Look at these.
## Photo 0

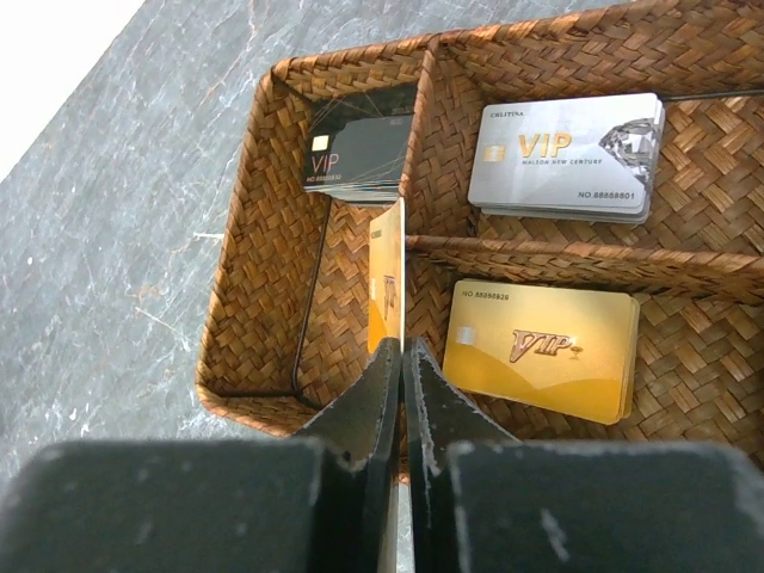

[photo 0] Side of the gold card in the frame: right.
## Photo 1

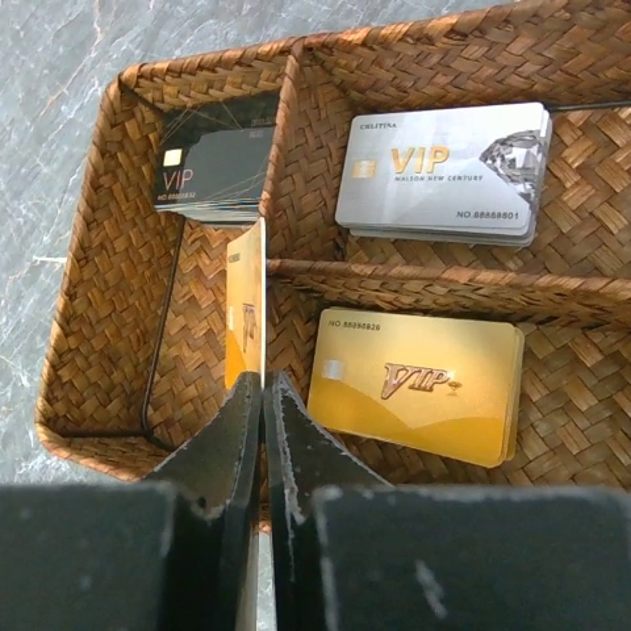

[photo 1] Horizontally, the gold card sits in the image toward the right.
